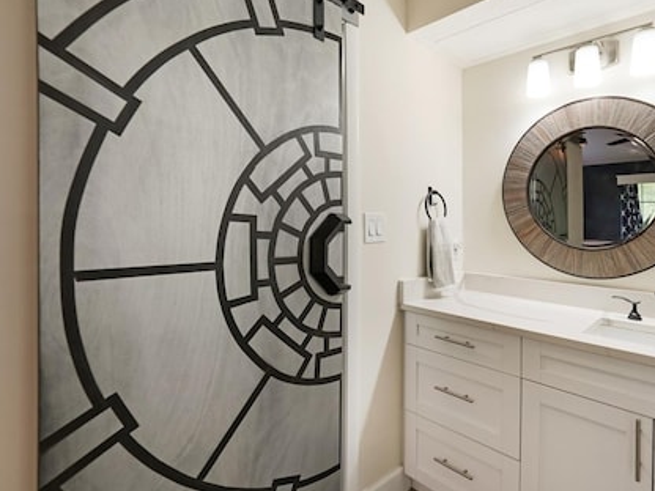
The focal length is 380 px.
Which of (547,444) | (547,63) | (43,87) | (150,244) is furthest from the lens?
(547,63)

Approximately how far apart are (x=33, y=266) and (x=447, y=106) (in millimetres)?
1857

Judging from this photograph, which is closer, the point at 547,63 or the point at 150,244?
the point at 150,244

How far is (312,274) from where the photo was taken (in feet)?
4.48

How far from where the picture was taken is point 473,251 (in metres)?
2.05

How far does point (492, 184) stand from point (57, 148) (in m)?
1.82

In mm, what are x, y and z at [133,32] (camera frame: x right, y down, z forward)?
(-459, -520, 962)

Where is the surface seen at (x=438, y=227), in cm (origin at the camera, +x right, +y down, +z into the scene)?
(56, -9, 180)

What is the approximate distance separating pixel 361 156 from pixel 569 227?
106 centimetres

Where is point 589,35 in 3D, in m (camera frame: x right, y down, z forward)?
(1.22, -0.97, 1.54)

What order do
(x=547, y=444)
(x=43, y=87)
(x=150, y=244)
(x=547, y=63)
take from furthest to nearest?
(x=547, y=63) → (x=547, y=444) → (x=150, y=244) → (x=43, y=87)

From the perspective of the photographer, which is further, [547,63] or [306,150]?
[547,63]

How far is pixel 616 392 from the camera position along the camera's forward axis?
1.09m

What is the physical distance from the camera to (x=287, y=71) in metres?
1.24

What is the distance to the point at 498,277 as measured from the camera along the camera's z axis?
191 centimetres

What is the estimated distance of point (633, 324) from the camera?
4.46ft

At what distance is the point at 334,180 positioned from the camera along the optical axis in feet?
4.59

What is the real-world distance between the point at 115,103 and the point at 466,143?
5.62ft

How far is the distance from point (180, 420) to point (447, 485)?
1149 millimetres

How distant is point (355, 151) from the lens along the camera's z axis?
1509 millimetres

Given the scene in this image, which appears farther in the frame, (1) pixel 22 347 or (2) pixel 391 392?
(2) pixel 391 392

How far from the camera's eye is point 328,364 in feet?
4.67

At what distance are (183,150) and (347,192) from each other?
0.64m
